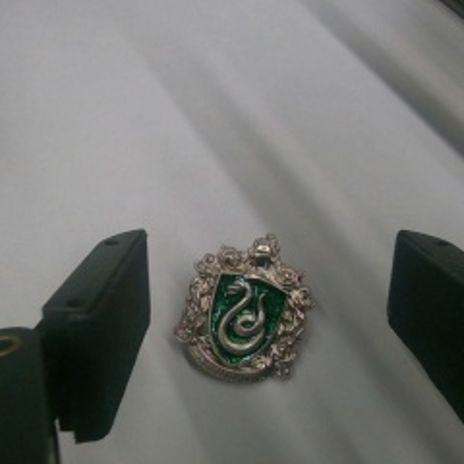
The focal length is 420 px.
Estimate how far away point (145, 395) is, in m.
0.112
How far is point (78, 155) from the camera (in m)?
0.146
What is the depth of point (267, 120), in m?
0.153
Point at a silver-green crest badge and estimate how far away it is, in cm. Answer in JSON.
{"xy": [240, 329], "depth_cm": 11.0}
